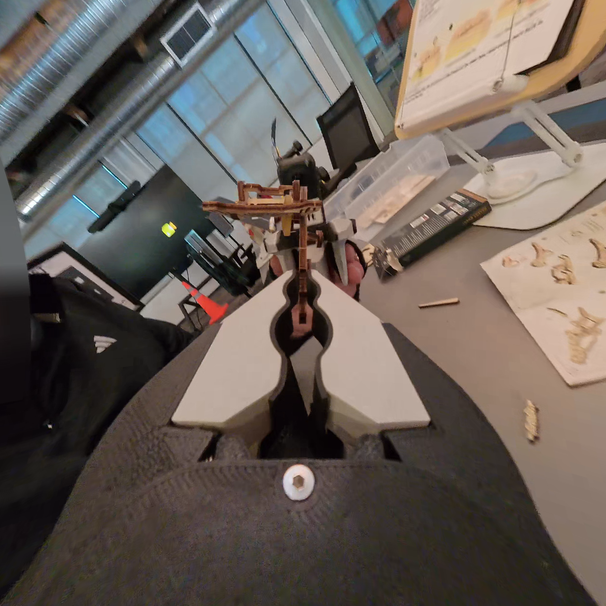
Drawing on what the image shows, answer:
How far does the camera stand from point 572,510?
0.569 ft

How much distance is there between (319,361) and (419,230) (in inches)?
18.64

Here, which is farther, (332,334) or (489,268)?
(489,268)

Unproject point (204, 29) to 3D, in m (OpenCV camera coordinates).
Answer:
(-1.294, -3.605, 3.454)

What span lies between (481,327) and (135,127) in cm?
582.1

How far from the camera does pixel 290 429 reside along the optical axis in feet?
1.28

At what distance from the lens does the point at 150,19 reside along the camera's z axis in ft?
10.15

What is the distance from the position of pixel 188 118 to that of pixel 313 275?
5.72m

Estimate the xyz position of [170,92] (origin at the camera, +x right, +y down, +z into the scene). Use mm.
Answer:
(-2171, -3457, 4315)

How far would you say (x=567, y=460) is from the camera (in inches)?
7.49

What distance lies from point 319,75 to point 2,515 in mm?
6077

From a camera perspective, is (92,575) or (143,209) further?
(143,209)

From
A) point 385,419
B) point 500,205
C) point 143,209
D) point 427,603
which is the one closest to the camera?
point 427,603

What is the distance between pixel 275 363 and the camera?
79mm

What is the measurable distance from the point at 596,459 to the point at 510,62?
0.37m

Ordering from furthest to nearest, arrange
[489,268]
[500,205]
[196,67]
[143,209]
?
[196,67] → [143,209] → [500,205] → [489,268]

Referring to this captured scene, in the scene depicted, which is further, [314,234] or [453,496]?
[314,234]

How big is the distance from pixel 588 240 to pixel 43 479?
21.79 inches

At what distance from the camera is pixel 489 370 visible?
26.5cm

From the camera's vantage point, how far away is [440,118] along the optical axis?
0.37 meters

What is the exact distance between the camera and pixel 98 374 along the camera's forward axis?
0.32m

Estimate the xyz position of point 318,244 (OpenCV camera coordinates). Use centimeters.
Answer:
(1.3, -4.8, 22.3)

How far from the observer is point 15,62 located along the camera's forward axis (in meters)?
2.24
